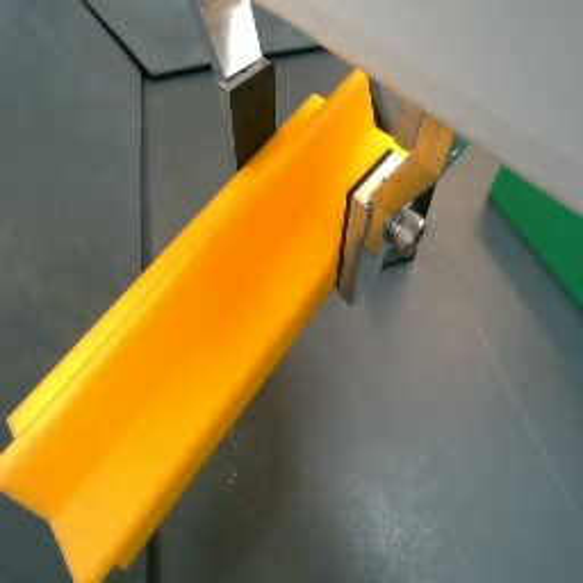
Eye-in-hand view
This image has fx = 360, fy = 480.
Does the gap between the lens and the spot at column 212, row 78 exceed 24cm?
yep
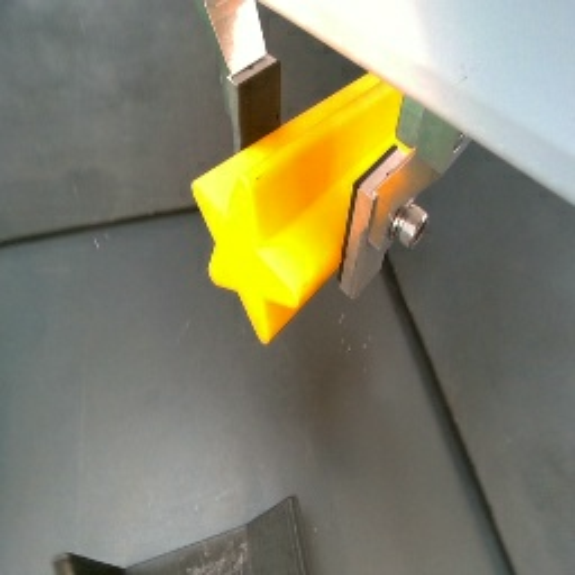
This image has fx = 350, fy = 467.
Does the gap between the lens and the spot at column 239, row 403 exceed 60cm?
nope
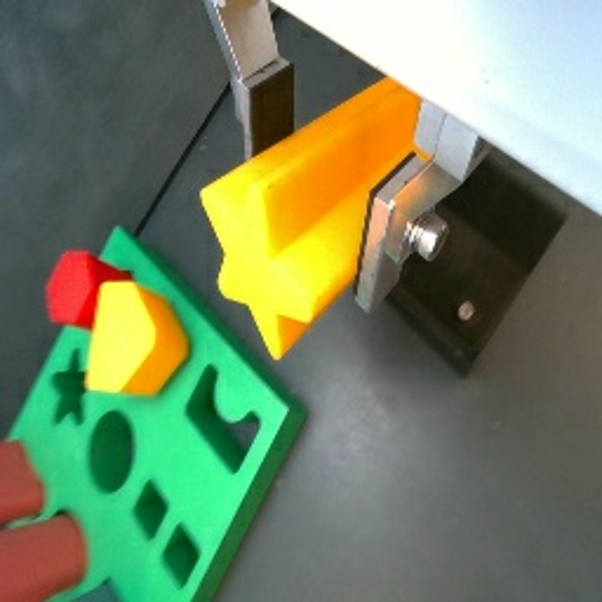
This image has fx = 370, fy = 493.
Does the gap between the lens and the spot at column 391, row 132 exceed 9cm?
yep
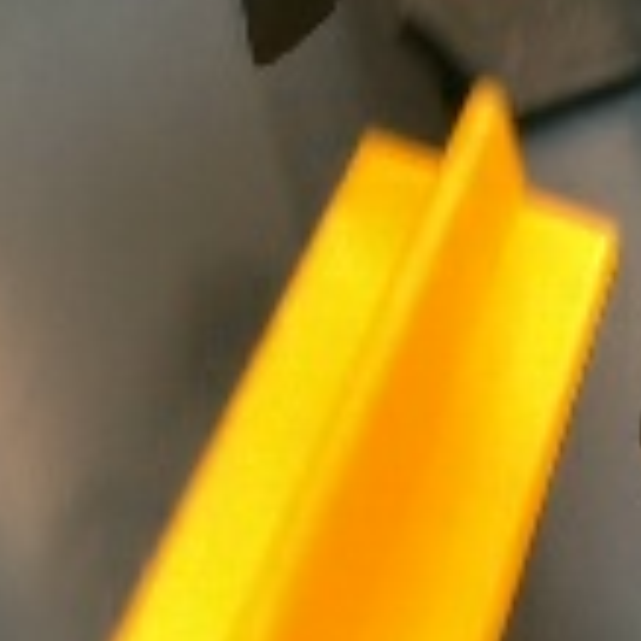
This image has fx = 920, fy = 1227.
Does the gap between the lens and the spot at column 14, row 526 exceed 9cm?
yep
